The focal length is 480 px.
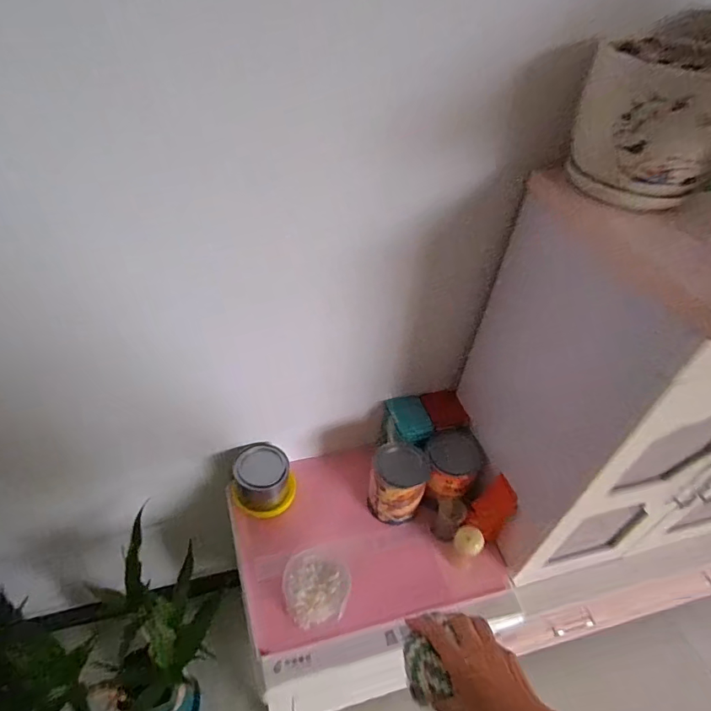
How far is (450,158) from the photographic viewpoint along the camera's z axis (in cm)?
80.8

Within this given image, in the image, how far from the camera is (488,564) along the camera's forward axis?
822mm

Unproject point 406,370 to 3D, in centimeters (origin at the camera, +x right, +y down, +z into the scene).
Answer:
(9.4, 3.4, 92.5)

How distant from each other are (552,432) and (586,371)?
122mm

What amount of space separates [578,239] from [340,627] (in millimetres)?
712

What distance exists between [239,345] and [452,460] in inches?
17.48

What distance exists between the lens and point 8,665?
793 millimetres

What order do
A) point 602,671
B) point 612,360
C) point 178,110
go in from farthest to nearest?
point 602,671 → point 178,110 → point 612,360

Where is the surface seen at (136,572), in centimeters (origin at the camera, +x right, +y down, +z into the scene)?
(-37.9, 37.5, 77.6)

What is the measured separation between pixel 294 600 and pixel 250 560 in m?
0.136

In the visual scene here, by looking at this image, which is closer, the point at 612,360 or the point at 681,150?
the point at 681,150

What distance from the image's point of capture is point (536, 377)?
782 millimetres

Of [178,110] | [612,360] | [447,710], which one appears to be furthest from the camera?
[178,110]

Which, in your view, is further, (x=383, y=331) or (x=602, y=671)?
(x=602, y=671)

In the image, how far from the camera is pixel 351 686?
94.2cm

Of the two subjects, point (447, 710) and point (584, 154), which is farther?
point (584, 154)

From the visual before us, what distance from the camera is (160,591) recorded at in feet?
2.461

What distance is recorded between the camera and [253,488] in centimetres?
83.3

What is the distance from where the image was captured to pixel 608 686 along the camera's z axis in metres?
1.312

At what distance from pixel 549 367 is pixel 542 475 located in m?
0.190

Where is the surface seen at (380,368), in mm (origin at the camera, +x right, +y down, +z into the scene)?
(47, 29, 932)

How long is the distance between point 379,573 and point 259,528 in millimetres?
238

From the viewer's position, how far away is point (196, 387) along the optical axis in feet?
2.944
